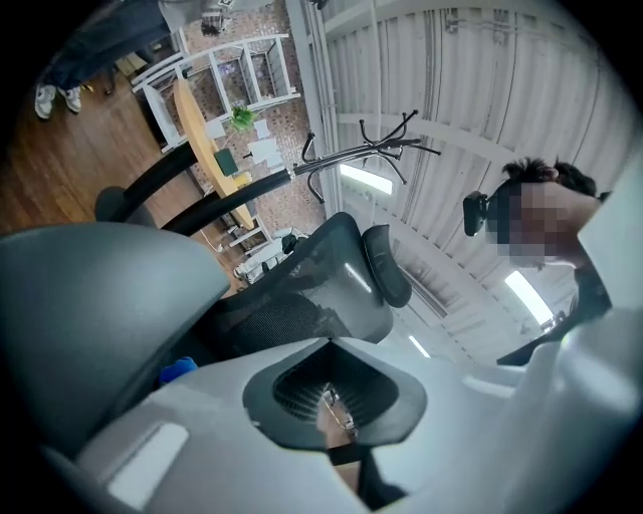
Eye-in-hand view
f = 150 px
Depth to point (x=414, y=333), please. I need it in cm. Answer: 306.6 centimetres.
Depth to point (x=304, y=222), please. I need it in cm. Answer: 344.4 centimetres.
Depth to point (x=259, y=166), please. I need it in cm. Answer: 222.9 centimetres.
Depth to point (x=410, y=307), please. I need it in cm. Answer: 290.8 centimetres.
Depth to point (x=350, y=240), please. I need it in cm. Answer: 46.2 centimetres.
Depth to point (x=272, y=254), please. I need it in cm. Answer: 211.9 centimetres.
